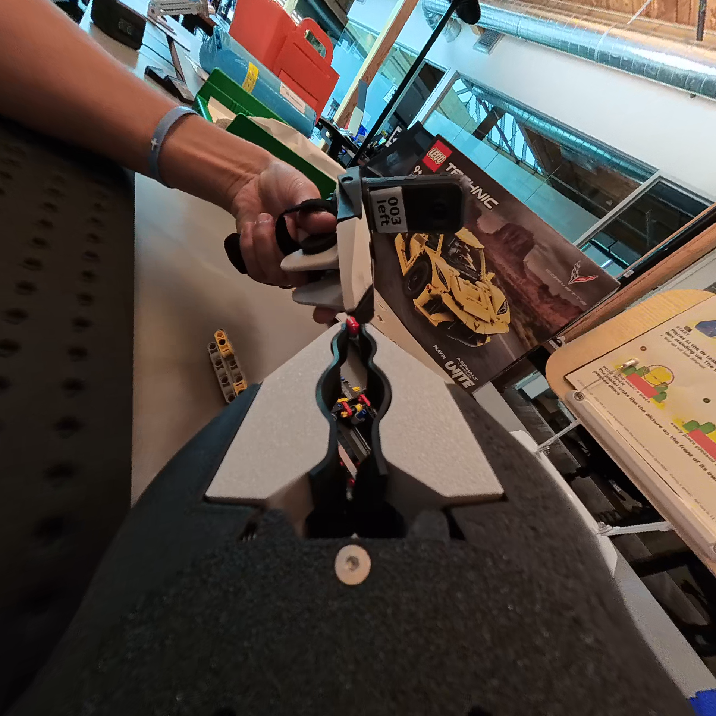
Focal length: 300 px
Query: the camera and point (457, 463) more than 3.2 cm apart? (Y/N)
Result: Y.
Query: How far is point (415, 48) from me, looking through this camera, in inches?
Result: 189.9 in.
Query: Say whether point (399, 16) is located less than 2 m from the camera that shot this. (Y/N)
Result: N.
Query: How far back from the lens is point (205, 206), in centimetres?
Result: 38.7 cm.
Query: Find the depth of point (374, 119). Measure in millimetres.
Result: 4722 mm.
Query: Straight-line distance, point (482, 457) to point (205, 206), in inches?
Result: 17.6 in.
